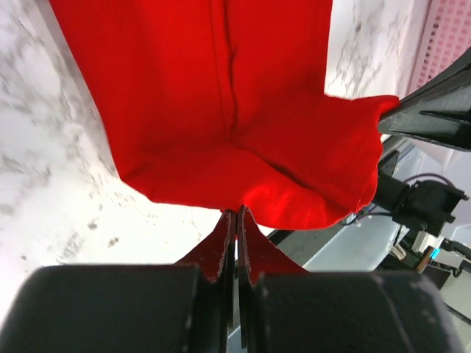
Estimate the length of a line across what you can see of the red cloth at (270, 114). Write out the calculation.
Real size ≈ 21.0 cm
Endpoints: (101, 114), (379, 114)
Apparent size = 379 - 101 = 278 px
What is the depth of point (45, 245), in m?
0.20
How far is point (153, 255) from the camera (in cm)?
26.8
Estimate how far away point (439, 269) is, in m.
3.15
